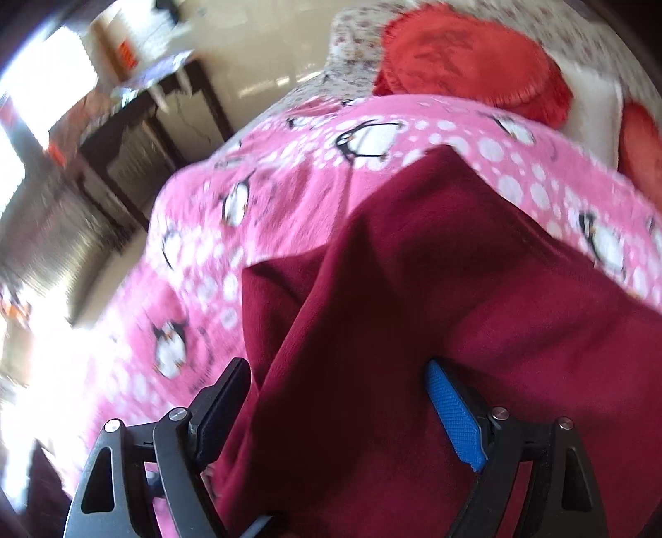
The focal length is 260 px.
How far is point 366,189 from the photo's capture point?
0.489ft

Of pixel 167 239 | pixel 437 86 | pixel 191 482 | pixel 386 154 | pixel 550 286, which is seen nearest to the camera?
pixel 191 482

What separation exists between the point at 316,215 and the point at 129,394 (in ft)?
0.71

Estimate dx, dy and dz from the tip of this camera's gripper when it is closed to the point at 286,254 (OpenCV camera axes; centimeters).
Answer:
(-3.0, -6.1, 2.8)

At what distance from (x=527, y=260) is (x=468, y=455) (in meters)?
0.08

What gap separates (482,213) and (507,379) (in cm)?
7.0

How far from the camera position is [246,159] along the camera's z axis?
266 mm

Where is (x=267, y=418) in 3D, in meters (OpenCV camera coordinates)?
(-0.026, 0.050, 0.093)

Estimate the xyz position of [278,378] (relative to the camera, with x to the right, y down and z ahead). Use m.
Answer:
(-0.021, 0.032, 0.093)

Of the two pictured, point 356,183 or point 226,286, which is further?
point 226,286

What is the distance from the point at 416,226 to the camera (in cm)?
8.8

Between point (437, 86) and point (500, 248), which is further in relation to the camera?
point (437, 86)

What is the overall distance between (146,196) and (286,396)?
2.32 metres

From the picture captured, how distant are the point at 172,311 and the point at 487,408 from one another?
22.5 cm

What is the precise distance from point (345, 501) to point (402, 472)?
0.097ft

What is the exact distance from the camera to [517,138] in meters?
0.13

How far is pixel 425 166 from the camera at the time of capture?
82 millimetres

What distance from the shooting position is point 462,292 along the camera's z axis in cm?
9.4

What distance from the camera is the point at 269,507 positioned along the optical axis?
0.09 metres

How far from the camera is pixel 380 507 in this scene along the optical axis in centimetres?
8.2

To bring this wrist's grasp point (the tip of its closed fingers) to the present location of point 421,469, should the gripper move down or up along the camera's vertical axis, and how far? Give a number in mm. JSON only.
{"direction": "down", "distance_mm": 38}

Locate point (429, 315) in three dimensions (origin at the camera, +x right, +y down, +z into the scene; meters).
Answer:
(0.039, 0.009, 0.099)

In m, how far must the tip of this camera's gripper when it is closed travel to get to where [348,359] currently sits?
0.03

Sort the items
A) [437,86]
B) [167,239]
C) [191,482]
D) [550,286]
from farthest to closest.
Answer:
[437,86]
[167,239]
[550,286]
[191,482]

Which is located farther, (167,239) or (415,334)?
(167,239)

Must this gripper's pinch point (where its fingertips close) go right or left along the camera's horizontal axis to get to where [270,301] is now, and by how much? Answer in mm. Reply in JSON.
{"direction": "left", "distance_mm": 31}

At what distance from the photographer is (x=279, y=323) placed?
117 millimetres
